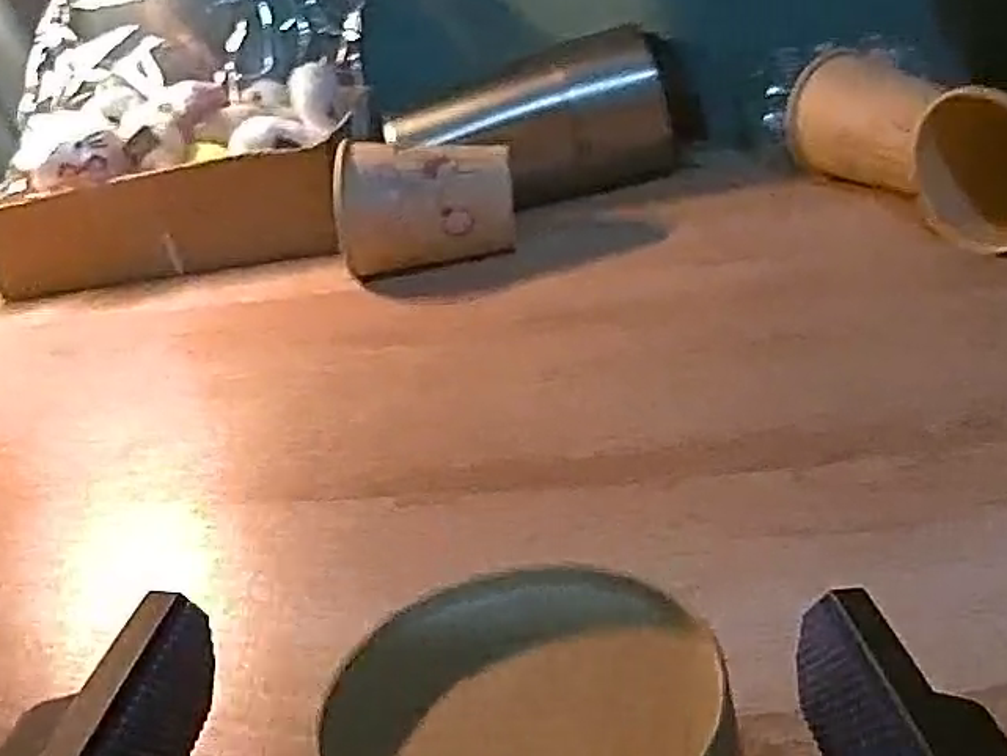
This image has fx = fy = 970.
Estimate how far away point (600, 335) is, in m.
0.388
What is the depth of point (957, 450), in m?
0.269
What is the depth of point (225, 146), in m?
0.555
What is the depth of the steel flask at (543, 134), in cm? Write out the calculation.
Real size ≈ 8.1 cm
Opposite edges: (520, 63), (564, 199)
Apparent size = sqrt((564 - 520)^2 + (199 - 63)^2) = 143 px
Distance = focal length * real size / apparent size = 970 * 8.1 / 143 = 54.9 cm
